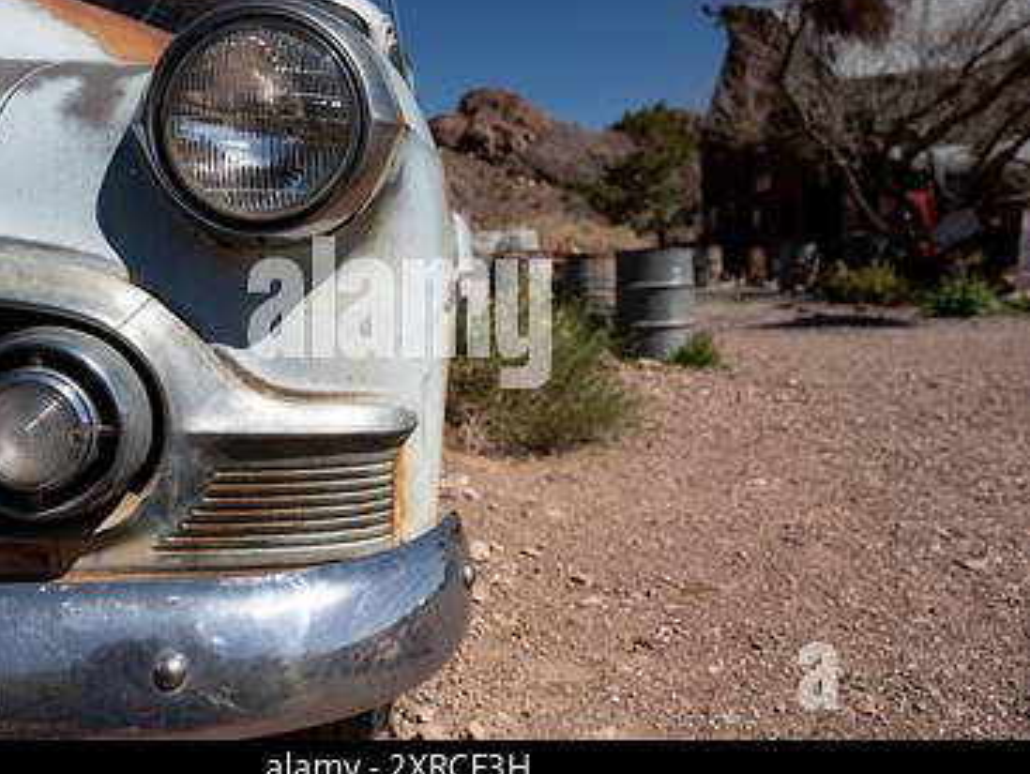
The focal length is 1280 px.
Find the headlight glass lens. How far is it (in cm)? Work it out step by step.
Location: (260, 122)
Endpoints: (220, 215), (299, 26)
Span in the image = √((299 - 220)² + (215 - 26)²) = 205 px
Physical span ≈ 17.2 cm
Distance = focal length · physical span / span in the image = 1280 · 17.2 / 205 = 107.4 cm
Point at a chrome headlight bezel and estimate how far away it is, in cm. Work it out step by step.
Location: (364, 139)
Endpoints: (156, 68), (389, 164)
Span in the image = √((389 - 156)² + (164 - 68)²) = 252 px
Physical span ≈ 21.1 cm
Distance = focal length · physical span / span in the image = 1280 · 21.1 / 252 = 107.2 cm
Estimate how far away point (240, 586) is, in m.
1.032
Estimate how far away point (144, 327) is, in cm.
104.9
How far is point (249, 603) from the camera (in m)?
1.024
